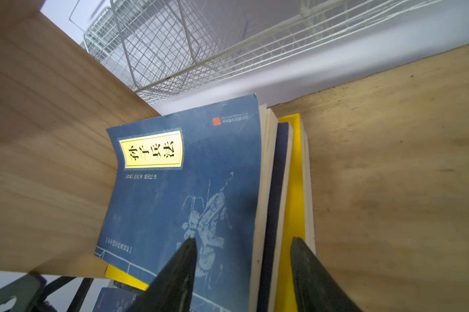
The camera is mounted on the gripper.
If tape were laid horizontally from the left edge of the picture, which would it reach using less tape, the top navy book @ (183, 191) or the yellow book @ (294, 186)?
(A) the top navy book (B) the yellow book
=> (A) the top navy book
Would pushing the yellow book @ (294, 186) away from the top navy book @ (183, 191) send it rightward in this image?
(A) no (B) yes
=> (B) yes
